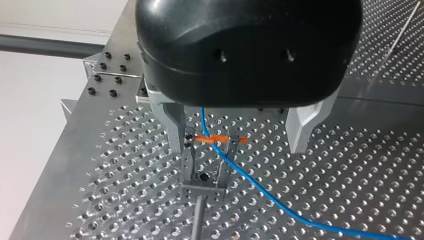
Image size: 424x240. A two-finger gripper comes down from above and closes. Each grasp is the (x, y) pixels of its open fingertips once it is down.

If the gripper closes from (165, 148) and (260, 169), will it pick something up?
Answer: Yes

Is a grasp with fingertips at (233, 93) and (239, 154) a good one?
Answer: No

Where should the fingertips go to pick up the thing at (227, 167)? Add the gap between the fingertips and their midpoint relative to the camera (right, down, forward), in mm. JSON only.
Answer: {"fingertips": [[164, 180], [253, 150]], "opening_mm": 62, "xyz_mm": [-2, 22, 192]}

